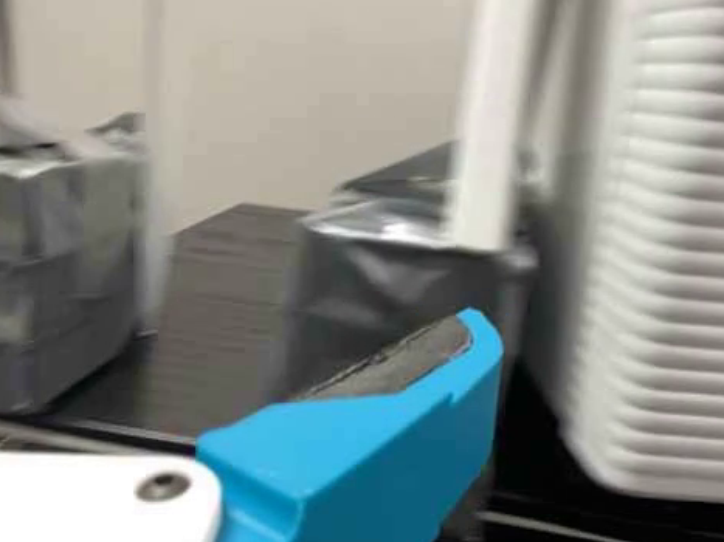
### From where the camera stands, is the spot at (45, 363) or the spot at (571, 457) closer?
spot at (571, 457)

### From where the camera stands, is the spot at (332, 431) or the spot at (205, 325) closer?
spot at (332, 431)

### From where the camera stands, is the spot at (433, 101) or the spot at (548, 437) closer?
spot at (548, 437)

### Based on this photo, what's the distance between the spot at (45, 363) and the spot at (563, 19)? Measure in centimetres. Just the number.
27.7

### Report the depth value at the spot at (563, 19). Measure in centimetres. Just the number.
29.0

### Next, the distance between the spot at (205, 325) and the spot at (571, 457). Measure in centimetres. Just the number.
25.0

